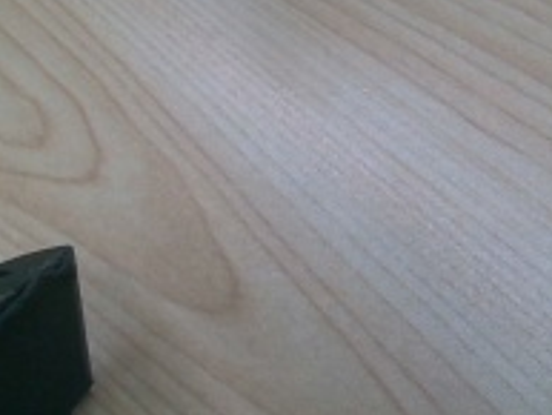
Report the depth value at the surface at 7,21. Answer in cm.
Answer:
14.5
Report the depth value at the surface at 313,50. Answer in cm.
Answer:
13.4
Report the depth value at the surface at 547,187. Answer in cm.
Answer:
11.5
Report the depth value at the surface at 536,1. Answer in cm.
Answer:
13.5
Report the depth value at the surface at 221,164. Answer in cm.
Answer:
12.4
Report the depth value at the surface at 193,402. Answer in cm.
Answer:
10.4
